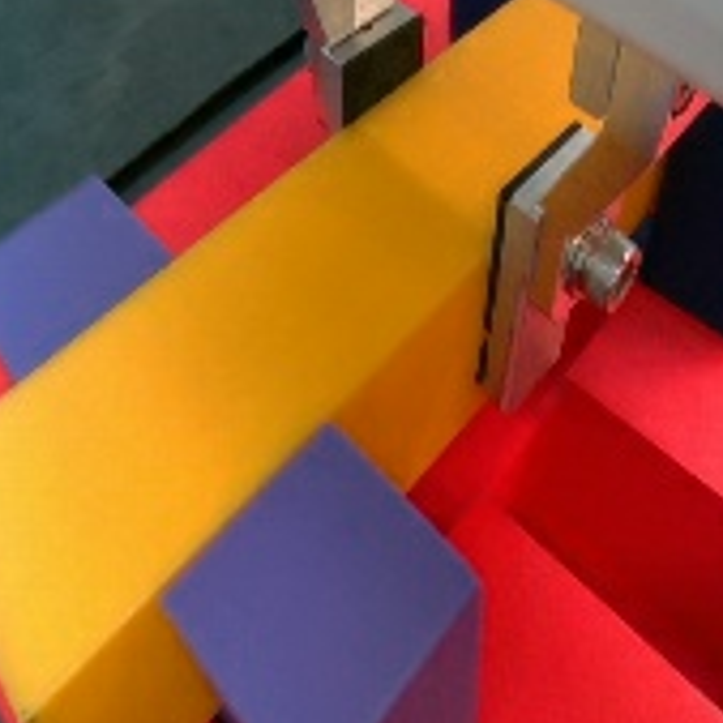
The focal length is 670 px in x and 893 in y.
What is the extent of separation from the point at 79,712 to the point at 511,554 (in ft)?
0.300

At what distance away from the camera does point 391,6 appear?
137 millimetres

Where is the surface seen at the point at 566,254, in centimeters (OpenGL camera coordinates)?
(3.3, 1.3, -10.7)

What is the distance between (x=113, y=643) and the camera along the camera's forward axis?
3.25 inches

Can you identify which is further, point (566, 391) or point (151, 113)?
point (151, 113)

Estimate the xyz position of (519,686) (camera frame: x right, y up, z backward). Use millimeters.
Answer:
(32, -49, -129)

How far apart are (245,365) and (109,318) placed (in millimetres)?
24

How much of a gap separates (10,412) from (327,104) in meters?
0.072

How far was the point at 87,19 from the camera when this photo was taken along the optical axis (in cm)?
31.4

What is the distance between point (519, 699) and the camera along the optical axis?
0.128 m

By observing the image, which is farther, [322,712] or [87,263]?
[87,263]

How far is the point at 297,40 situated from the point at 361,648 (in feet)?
1.096

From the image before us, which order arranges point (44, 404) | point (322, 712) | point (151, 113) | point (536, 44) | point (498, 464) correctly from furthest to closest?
point (151, 113)
point (498, 464)
point (536, 44)
point (44, 404)
point (322, 712)

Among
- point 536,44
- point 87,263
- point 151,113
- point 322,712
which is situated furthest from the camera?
point 151,113

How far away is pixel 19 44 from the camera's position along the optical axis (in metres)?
0.301

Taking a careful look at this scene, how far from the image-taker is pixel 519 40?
149mm

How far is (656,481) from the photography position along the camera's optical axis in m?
0.158

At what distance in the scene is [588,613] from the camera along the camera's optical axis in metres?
0.135

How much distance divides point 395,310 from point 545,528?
10.7 cm

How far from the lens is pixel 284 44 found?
372 mm

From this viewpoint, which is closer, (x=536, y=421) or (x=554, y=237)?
(x=554, y=237)

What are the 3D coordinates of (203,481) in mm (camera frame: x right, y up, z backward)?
(-22, -12, -93)

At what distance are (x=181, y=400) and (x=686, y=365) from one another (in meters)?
0.126
